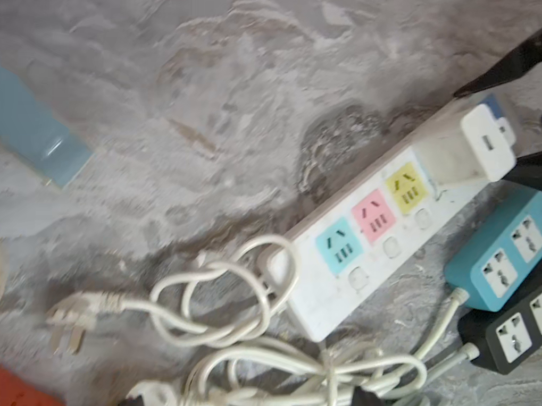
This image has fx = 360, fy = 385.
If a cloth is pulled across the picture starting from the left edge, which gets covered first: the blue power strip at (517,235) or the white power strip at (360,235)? the white power strip
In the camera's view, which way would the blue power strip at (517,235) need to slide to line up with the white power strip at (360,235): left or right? left
